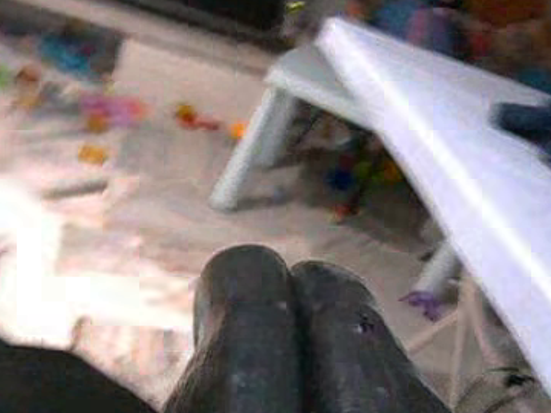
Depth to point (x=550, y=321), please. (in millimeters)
392 millimeters or so.
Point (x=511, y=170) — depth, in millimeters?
576 millimeters from the camera.
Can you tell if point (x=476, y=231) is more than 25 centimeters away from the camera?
Yes
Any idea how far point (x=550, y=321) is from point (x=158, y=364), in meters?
It's about 0.940 meters.
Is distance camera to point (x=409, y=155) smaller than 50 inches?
Yes
